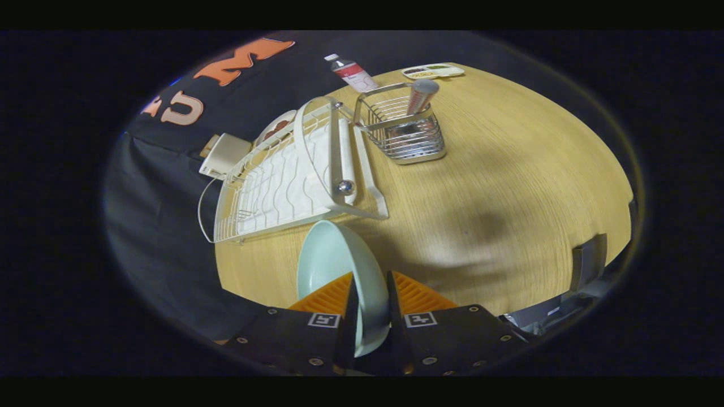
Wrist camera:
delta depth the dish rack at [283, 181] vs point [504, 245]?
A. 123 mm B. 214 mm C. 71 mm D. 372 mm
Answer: B
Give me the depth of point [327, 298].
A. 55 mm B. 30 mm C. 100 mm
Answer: C
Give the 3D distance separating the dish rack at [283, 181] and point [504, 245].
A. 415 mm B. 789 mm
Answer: A
